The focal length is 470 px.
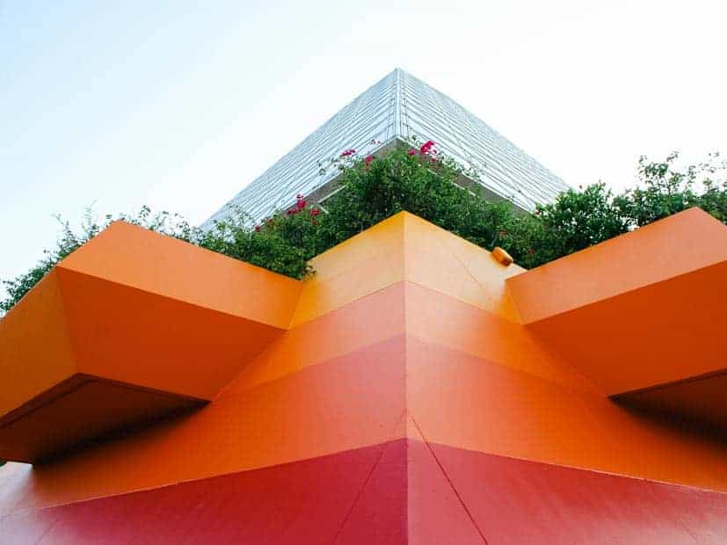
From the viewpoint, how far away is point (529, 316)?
18.4 feet

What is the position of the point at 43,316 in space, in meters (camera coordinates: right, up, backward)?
(-3.47, -0.48, -5.24)

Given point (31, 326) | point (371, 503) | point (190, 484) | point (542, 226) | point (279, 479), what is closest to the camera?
point (371, 503)

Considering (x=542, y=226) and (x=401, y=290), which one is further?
(x=542, y=226)

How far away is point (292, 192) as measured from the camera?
1869cm

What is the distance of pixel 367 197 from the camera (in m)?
8.00

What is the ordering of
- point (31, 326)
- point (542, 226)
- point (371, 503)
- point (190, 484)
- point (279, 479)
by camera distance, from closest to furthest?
1. point (371, 503)
2. point (279, 479)
3. point (190, 484)
4. point (31, 326)
5. point (542, 226)

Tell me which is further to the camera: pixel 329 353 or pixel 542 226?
pixel 542 226

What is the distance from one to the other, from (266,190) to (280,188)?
409 centimetres

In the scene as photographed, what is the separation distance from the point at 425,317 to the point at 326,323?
1277 mm

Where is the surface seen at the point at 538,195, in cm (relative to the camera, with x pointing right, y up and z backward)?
(817, 360, -2170)

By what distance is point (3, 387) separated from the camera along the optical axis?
625 cm

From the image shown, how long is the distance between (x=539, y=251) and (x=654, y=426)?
3756 millimetres

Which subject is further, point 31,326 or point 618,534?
point 31,326

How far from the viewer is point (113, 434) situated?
6524 millimetres

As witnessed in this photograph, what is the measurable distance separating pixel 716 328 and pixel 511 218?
5232 mm

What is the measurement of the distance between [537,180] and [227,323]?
23982 mm

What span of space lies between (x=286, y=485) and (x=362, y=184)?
5.40 metres

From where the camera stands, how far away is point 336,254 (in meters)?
6.64

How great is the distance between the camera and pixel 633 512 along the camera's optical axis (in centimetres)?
372

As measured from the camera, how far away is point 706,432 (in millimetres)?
5391

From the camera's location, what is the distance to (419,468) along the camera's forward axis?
3.03m

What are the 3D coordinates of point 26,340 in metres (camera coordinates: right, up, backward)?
(-3.92, -0.79, -5.64)
